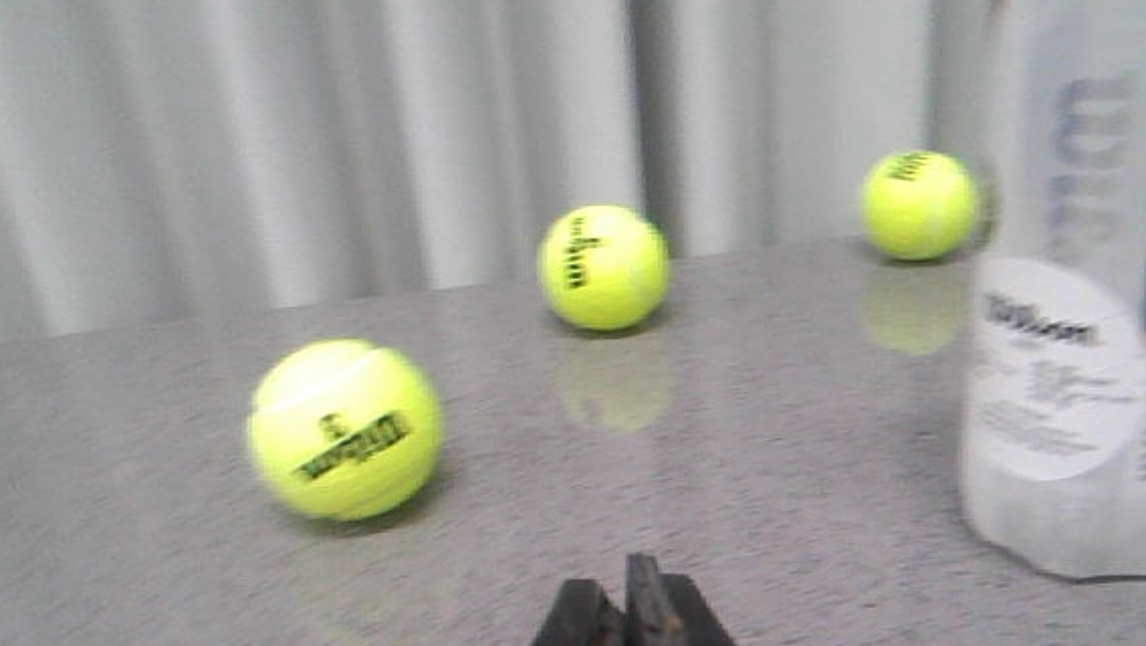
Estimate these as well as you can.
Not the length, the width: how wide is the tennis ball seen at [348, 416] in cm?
7.0 centimeters
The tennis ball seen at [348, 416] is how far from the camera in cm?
35.1 centimeters
